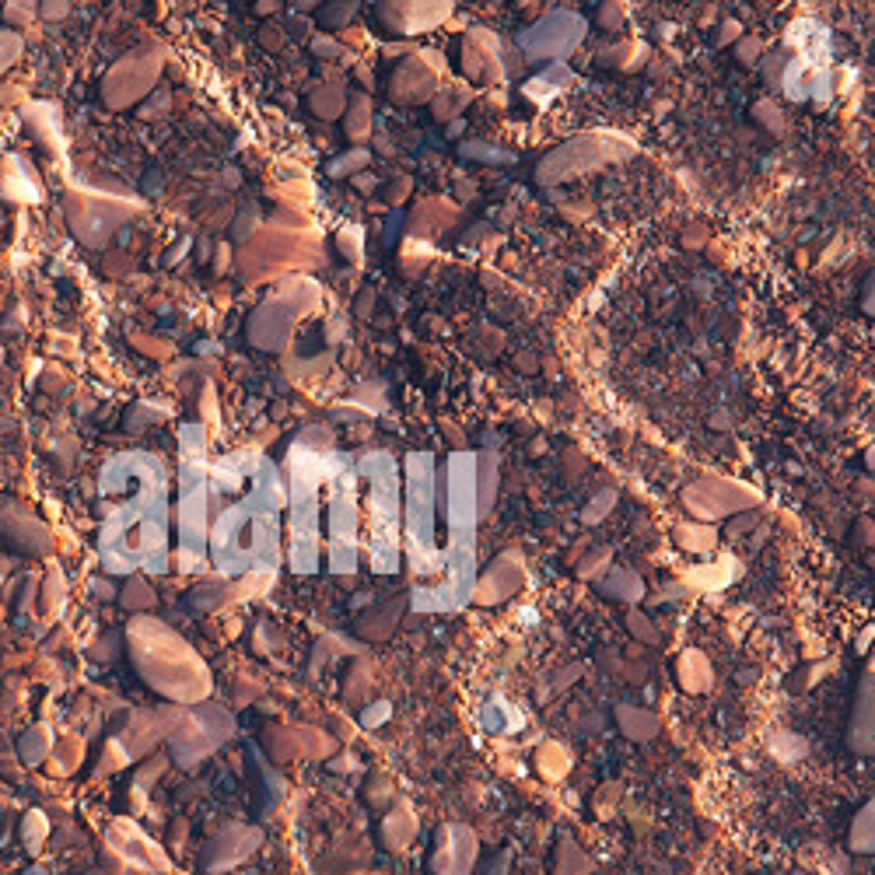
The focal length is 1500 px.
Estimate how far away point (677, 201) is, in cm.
70.7
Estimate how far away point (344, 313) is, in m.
0.705
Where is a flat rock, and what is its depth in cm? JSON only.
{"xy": [586, 155], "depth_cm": 70.5}
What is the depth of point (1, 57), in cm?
70.4
